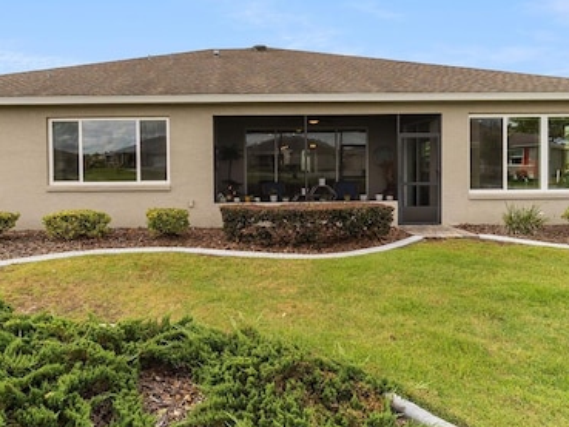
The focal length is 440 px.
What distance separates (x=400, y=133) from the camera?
12.2 meters

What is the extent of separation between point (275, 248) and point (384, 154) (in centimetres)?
641

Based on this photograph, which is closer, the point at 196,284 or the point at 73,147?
the point at 196,284

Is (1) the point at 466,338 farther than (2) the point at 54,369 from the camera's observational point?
Yes

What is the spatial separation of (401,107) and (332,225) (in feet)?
13.5

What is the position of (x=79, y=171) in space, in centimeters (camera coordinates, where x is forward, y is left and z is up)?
(1056, 517, 105)

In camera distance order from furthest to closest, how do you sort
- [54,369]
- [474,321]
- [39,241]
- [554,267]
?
1. [39,241]
2. [554,267]
3. [474,321]
4. [54,369]

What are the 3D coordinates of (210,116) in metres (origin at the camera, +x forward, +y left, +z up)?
(10.70, 1.88, 2.46)

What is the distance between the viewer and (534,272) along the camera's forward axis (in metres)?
7.36

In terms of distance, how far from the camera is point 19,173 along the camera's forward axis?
33.7 feet

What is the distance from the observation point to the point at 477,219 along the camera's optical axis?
1159 centimetres

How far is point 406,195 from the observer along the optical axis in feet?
40.7

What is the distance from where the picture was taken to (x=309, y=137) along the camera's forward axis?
13450 millimetres

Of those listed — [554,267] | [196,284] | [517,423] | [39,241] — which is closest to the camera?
[517,423]

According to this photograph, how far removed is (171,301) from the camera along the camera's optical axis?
5.73m

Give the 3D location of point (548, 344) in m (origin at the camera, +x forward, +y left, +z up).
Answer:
(4.85, -2.63, -1.29)

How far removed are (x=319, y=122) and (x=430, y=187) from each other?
12.1ft

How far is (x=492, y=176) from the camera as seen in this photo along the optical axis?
38.4 feet

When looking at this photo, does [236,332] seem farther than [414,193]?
No

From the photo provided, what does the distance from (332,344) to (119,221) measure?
7672 mm

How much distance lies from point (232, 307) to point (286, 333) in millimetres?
1013

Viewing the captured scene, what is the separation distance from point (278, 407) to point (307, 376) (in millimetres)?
468

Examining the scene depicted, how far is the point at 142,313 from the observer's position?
17.4ft
